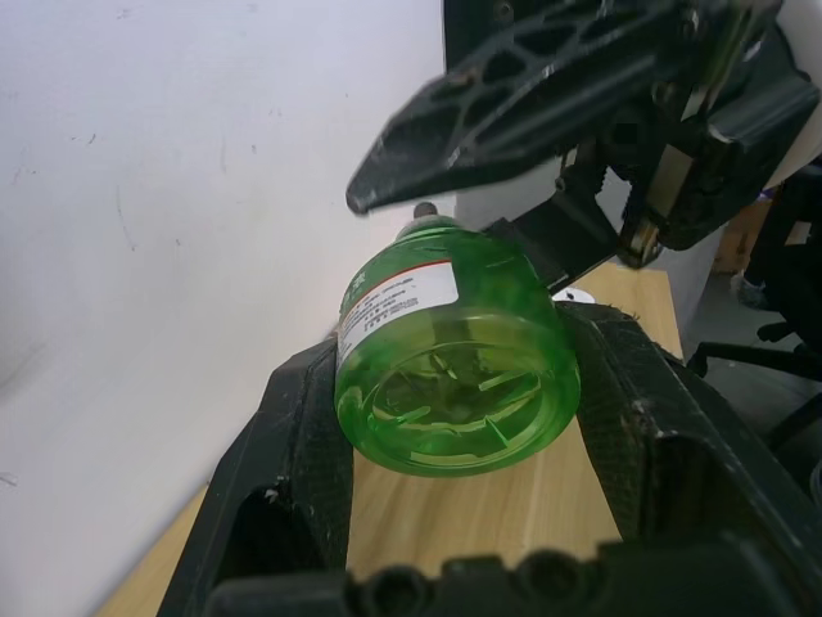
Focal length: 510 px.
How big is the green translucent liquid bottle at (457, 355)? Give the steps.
Actual size: about 4.7 cm
Endpoints: (457, 225), (457, 474)
Size in the image = 474 - 225 = 249 px
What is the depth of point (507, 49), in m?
0.080
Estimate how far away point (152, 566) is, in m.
0.244
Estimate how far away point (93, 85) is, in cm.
19.3
